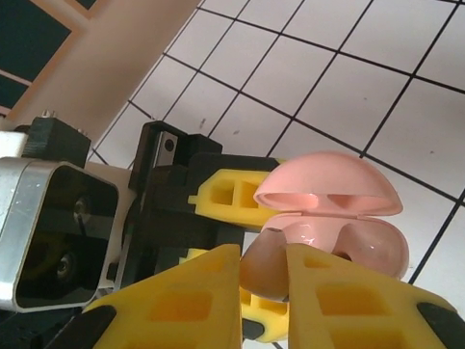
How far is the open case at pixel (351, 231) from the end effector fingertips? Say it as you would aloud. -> Four centimetres.
